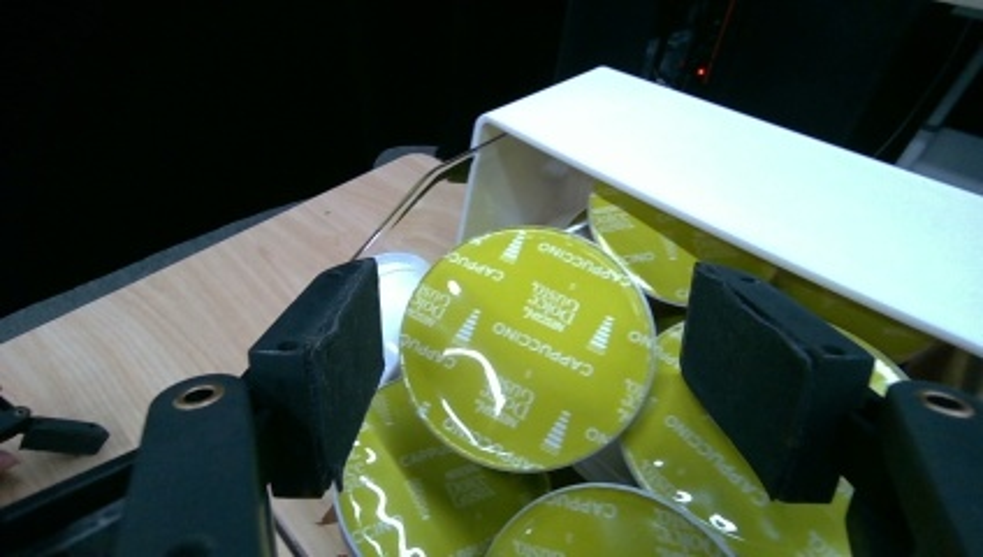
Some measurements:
<question>Compared with panning right, does panning the camera left carry more or less chance of the white box at pixel (x=872, y=228) blocking the middle of the view?</question>
<answer>less</answer>
<question>If this photo were rotated a quarter turn clockwise, which part would the white box at pixel (x=872, y=228) end up in, bottom or top?</question>
<answer>bottom</answer>
